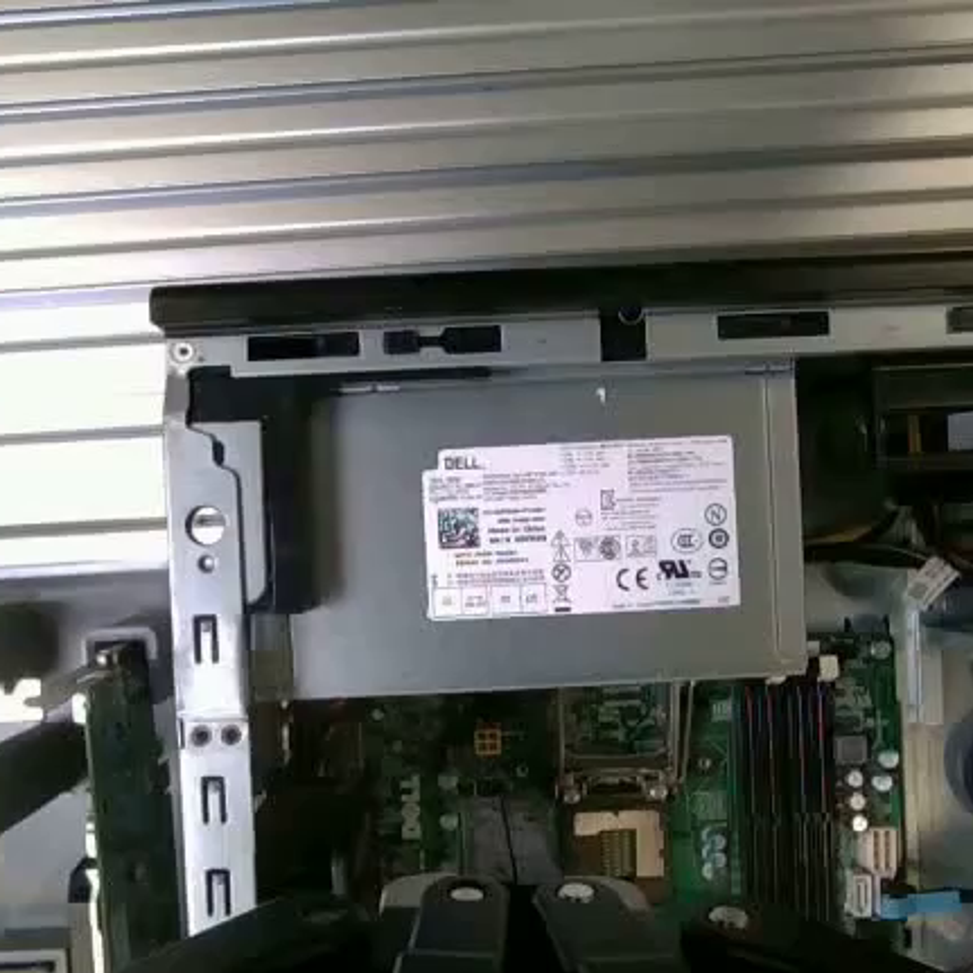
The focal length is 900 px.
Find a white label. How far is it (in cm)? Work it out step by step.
Position in the image: (579, 527)
Edges: (425, 537), (734, 520)
Span in the image = sqrt((734 - 425)^2 + (537 - 520)^2) = 309 px
Real span: about 7.7 cm
Distance from the camera = focal length * real span / span in the image = 900 * 7.7 / 309 = 22.4 cm
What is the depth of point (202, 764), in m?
0.21
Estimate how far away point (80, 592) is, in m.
0.38
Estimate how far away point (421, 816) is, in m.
0.37
